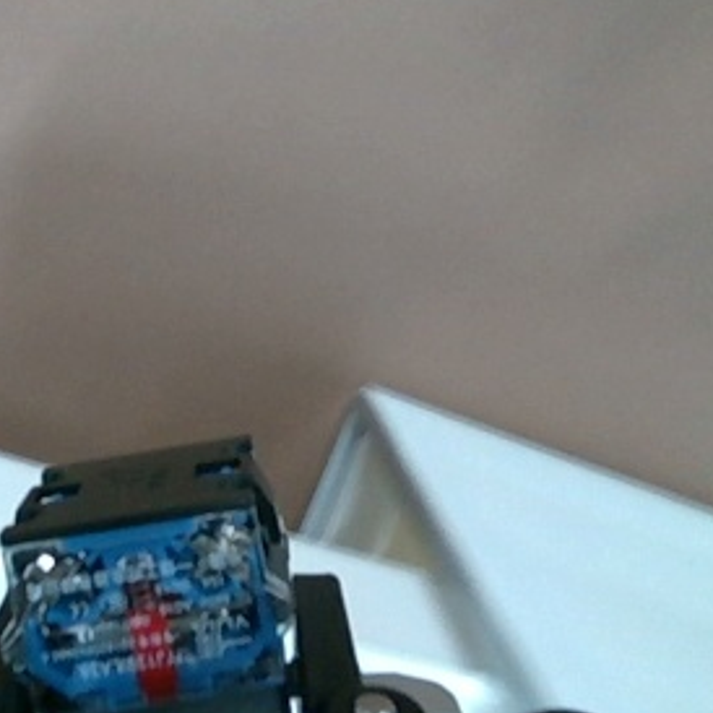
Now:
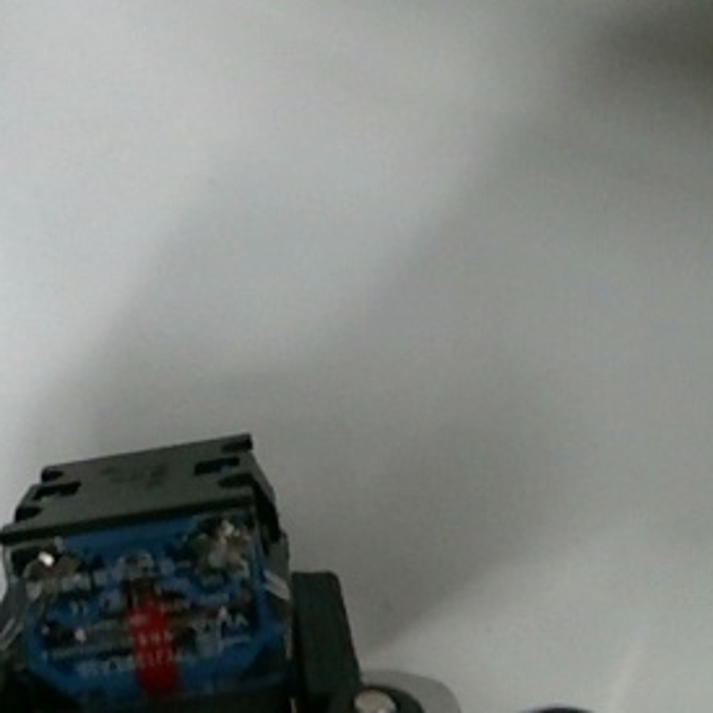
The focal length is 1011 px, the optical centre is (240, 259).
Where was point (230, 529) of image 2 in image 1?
moved
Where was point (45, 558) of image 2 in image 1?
moved
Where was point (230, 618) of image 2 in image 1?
moved
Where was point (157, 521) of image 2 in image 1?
moved
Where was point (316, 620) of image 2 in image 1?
on the gripper
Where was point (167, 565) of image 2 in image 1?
moved
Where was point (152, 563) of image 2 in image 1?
moved
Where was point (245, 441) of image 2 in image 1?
on the gripper
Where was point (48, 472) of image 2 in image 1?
on the gripper
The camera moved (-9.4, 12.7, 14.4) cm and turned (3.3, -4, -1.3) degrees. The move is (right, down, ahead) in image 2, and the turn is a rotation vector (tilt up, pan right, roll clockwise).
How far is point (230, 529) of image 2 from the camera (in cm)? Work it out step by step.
In image 1: it moved, so can't triangulate
Estimated depth ≈ 13.2 cm
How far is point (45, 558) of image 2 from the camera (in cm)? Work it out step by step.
In image 1: it moved, so can't triangulate
Estimated depth ≈ 13.2 cm
